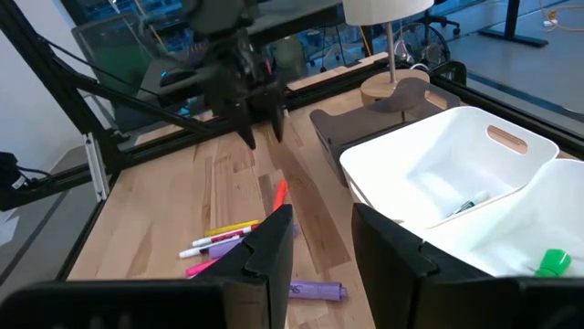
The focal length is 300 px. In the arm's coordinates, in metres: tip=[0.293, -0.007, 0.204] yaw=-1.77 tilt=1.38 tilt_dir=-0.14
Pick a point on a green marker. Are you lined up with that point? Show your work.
Green marker: pixel (557, 260)
Spot straight below the gripper: below the picture
Gap right in the picture ≈ 0.171 m
Gap up in the picture ≈ 0.095 m
Picture right, in the arm's axes = (cos(yaw), sin(yaw)) = (cos(-1.77), sin(-1.77)) = (-0.198, -0.980)
Picture up, in the arm's axes = (-sin(yaw), cos(yaw)) = (0.980, -0.198)
Move = gap right × picture right + gap up × picture up = 0.171 × (-0.198, -0.980) + 0.095 × (0.980, -0.198) = (0.059, -0.186) m
Goal = tip + move = (0.293, -0.007) + (0.059, -0.186) = (0.352, -0.193) m
Length of the move = √(0.059² + (-0.186)²) = 0.195 m
Lined up (within 0.02 m)? 0.195 ≥ 0.02, so no
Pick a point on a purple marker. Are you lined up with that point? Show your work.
Purple marker: pixel (305, 289)
Spot straight below the gripper: below the picture
Gap right in the picture ≈ -0.062 m
Gap up in the picture ≈ 0.113 m
Picture right, in the arm's axes = (cos(yaw), sin(yaw)) = (cos(-1.77), sin(-1.77)) = (-0.198, -0.980)
Picture up, in the arm's axes = (-sin(yaw), cos(yaw)) = (0.980, -0.198)
Move = gap right × picture right + gap up × picture up = -0.062 × (-0.198, -0.980) + 0.113 × (0.980, -0.198) = (0.123, 0.038) m
Goal = tip + move = (0.293, -0.007) + (0.123, 0.038) = (0.416, 0.031) m
Length of the move = √(0.123² + 0.038²) = 0.129 m
Lined up (within 0.02 m)? 0.129 ≥ 0.02, so no
